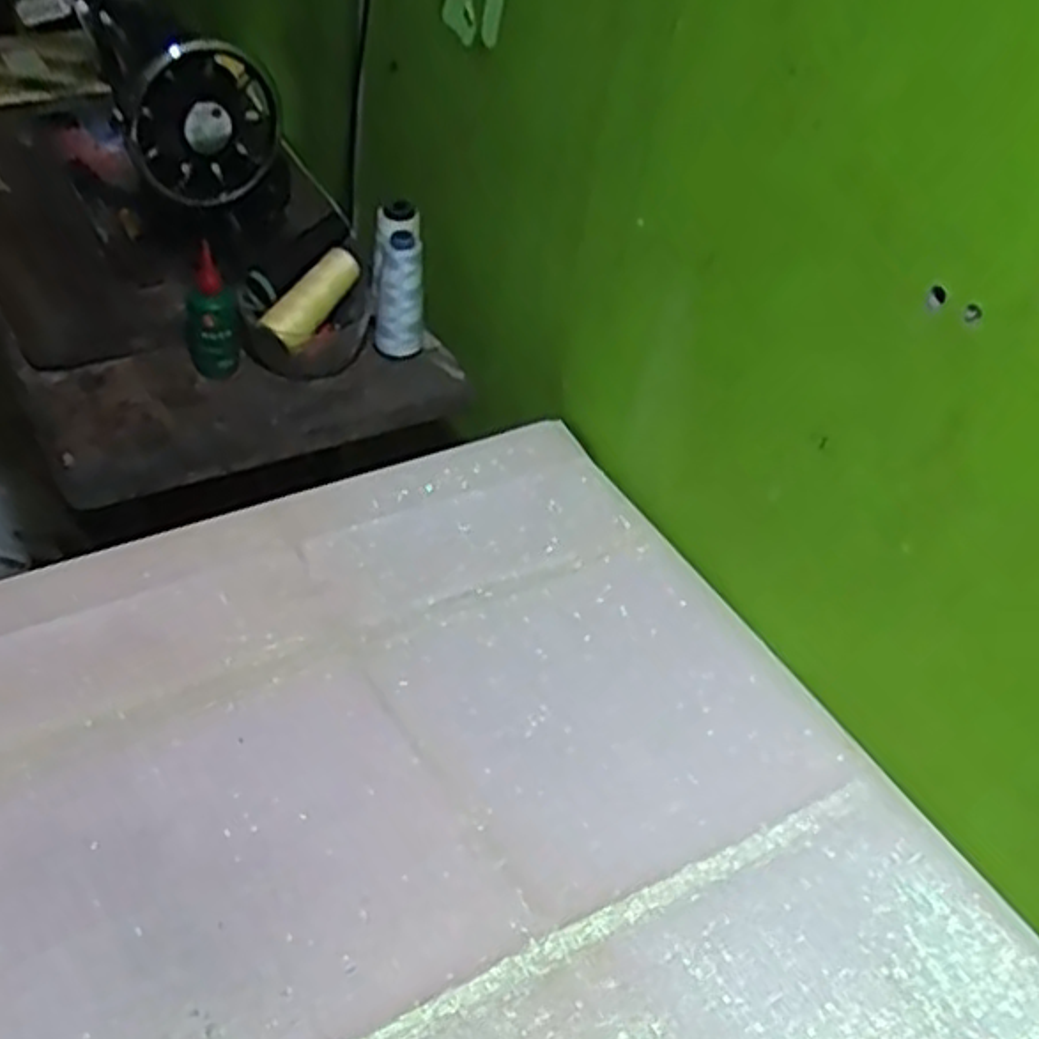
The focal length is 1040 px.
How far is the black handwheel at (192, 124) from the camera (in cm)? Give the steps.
Edge pixels: (202, 39), (202, 210)
Real size ≈ 15.2 cm
Size in the image = 210 − 39 = 171 px
Depth = focal length × real size / size in the image = 1040 × 15.2 / 171 = 92.4 cm
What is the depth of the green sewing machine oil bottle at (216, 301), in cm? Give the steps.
Edge pixels: (204, 240), (216, 379)
Real size ≈ 12.3 cm
Size in the image = √((216 − 204)² + (379 − 240)²) = 140 px
Depth = focal length × real size / size in the image = 1040 × 12.3 / 140 = 91.4 cm
